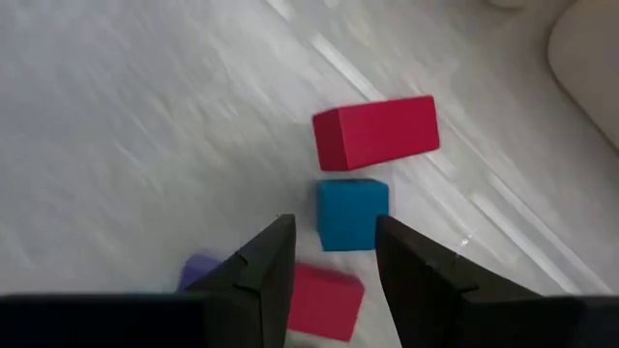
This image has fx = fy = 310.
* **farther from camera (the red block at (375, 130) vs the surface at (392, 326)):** the surface at (392, 326)
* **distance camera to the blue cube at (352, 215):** 14.0 cm
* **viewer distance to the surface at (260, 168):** 16.6 cm
